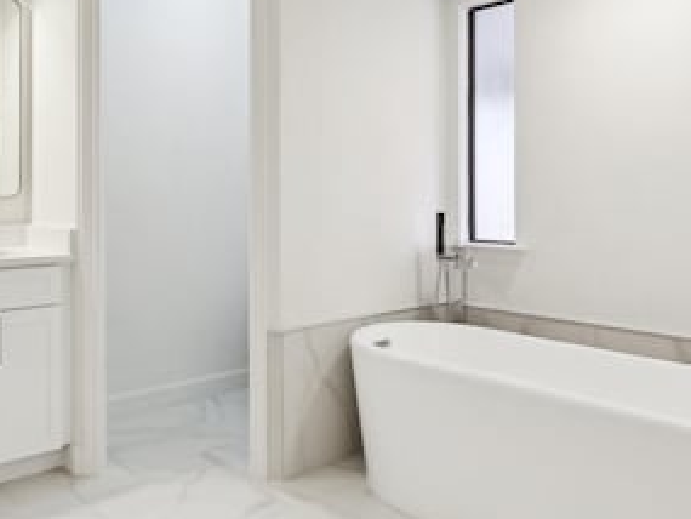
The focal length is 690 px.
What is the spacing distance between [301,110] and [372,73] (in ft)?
1.55

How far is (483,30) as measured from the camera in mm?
3543

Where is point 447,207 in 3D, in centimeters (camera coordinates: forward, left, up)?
(360, -47, 27)

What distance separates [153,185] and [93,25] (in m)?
1.22

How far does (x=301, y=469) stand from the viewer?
3023 mm

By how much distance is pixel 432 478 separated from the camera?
8.62ft

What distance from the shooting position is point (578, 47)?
315 centimetres

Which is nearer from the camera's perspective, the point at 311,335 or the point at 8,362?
the point at 8,362

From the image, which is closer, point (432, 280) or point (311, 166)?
point (311, 166)

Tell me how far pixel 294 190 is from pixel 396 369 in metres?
0.81

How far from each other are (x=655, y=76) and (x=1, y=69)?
107 inches

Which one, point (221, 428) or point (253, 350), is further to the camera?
point (221, 428)

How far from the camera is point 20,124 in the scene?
114 inches

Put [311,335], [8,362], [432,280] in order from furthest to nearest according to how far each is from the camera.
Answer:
[432,280]
[311,335]
[8,362]

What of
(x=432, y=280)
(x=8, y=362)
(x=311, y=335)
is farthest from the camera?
(x=432, y=280)

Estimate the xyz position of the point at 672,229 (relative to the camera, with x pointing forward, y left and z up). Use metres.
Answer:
(2.99, -1.20, 0.13)

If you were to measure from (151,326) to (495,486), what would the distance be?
2058mm

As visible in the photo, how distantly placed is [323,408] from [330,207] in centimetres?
87

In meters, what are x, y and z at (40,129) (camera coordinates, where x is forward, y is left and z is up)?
(2.88, 1.38, 0.59)

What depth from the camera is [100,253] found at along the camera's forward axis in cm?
277

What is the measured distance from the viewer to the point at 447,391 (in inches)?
99.7

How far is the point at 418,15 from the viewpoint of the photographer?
3.38 m

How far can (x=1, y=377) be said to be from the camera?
99.0 inches
